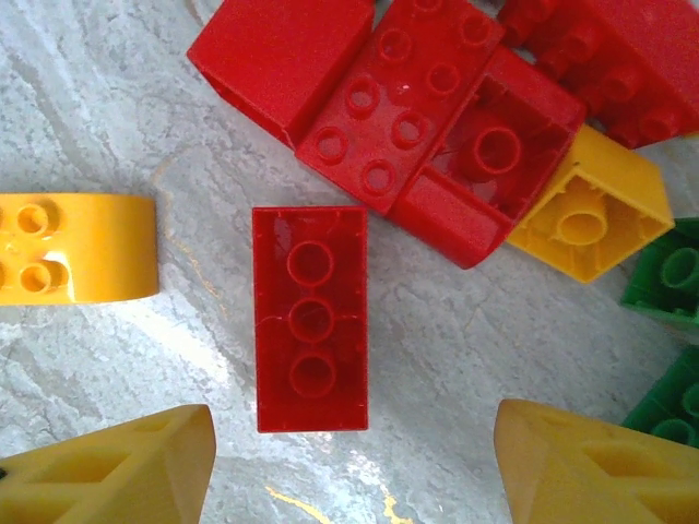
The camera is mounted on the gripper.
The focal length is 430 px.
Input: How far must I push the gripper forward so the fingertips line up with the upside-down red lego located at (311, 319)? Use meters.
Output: 0.036 metres.
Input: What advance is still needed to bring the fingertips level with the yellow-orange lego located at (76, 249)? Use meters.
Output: 0.041 metres.
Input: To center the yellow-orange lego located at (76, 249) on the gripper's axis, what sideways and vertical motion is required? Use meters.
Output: Left: 0.078 metres and up: 0.024 metres.
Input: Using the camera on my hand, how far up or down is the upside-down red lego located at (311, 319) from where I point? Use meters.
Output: Up: 0.004 metres.
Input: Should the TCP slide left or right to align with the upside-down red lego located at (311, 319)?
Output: Left.
